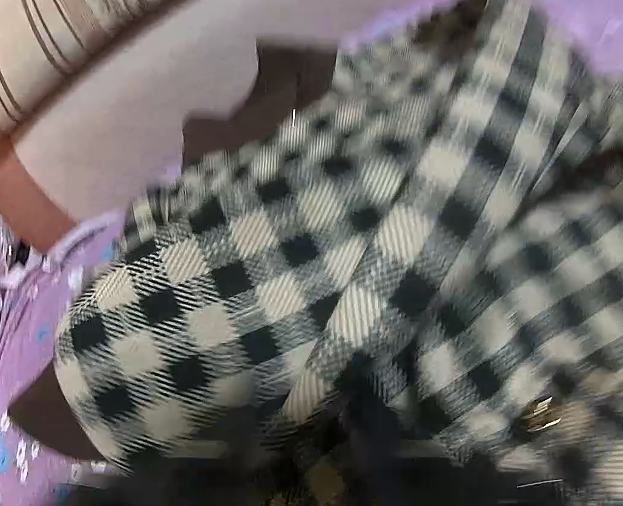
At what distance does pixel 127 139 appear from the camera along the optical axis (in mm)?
406

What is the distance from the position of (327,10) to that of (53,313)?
499 mm

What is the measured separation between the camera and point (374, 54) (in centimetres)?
29.1

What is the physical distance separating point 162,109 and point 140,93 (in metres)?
0.04

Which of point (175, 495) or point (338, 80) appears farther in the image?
point (338, 80)

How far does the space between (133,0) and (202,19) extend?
0.297 feet

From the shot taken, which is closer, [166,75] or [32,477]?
[32,477]

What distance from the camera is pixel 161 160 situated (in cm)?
43.3

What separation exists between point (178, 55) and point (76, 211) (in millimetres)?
237

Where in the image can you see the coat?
[253, 301]

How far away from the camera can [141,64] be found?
0.37 metres

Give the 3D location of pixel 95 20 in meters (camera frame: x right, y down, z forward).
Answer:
(-0.248, -0.275, 0.316)

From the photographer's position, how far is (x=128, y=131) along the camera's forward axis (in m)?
0.40

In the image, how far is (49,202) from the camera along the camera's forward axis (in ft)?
1.31

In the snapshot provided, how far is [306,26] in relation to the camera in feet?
1.38

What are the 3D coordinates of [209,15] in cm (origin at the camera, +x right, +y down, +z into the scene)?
(-12.3, -29.1, 37.4)

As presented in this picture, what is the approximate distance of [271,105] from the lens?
297 millimetres

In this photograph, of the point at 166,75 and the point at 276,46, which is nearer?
the point at 276,46
